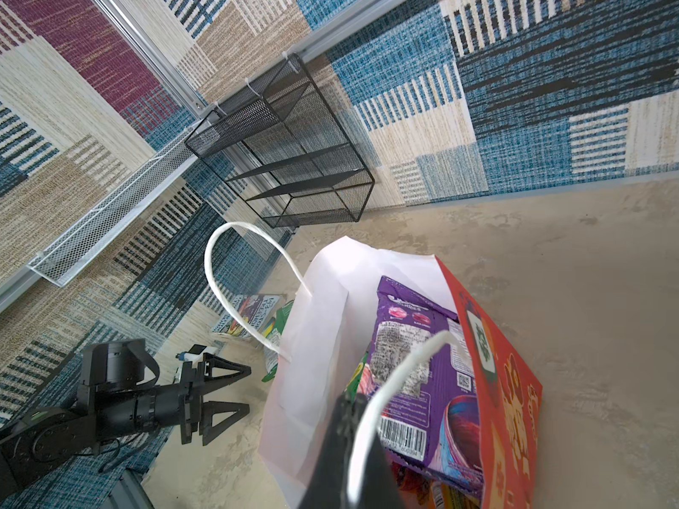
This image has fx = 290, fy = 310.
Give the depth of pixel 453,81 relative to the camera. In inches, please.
18.9
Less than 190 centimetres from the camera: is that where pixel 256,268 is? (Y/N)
Y
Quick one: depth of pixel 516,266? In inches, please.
17.7
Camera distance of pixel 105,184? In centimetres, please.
65.3
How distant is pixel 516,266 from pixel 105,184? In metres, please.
0.843
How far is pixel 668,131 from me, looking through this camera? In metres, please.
0.397
